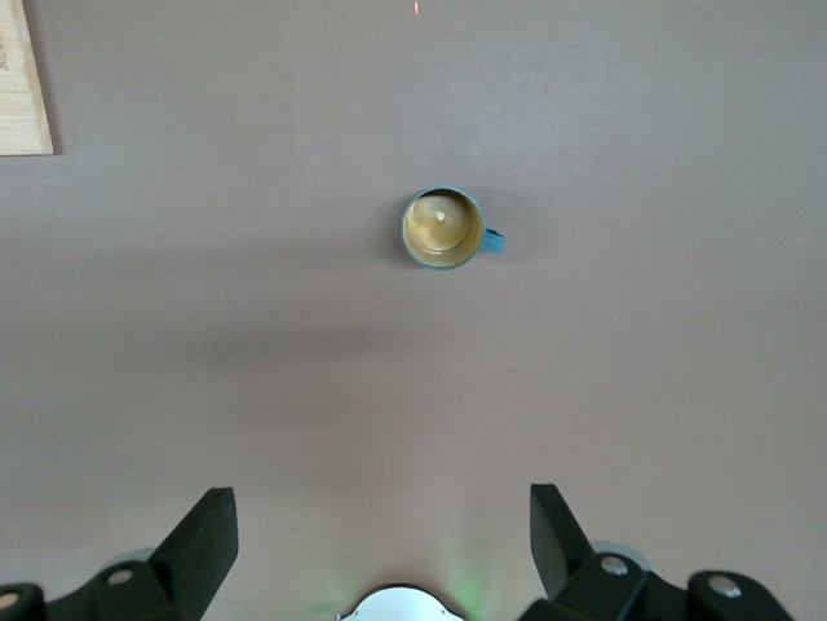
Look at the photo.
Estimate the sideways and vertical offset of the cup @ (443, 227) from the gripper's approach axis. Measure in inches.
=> 1.8 inches to the right, then 4.3 inches up
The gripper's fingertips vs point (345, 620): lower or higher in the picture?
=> higher
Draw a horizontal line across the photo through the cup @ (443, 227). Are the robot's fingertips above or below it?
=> below
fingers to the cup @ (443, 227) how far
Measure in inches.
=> about 17.6 inches
